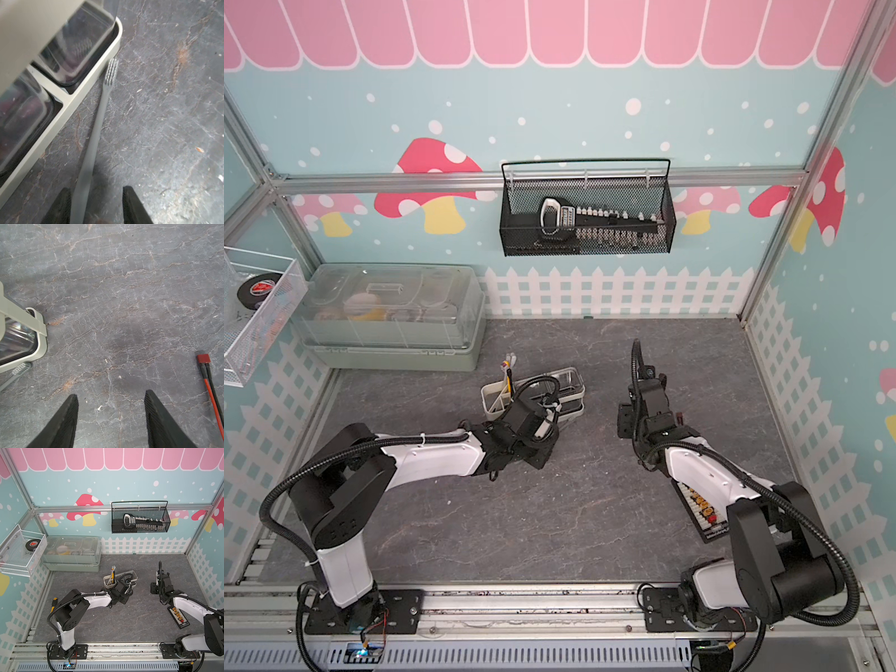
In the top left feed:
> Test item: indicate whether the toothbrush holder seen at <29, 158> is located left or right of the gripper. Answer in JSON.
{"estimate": "left"}
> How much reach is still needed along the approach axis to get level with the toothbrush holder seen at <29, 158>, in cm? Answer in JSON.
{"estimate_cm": 1.8}
